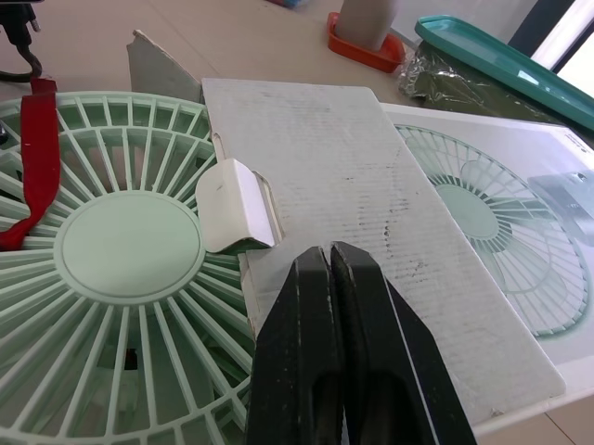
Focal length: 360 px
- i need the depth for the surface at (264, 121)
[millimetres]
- Its depth is about 142 mm.
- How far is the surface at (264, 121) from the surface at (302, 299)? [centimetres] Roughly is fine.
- Estimated: 9 cm.
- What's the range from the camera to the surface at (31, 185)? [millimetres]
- Close to 106 mm.
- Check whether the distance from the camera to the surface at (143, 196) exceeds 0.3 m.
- no
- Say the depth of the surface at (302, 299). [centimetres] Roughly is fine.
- The surface at (302, 299) sits about 7 cm away.
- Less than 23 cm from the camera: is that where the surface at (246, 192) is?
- yes
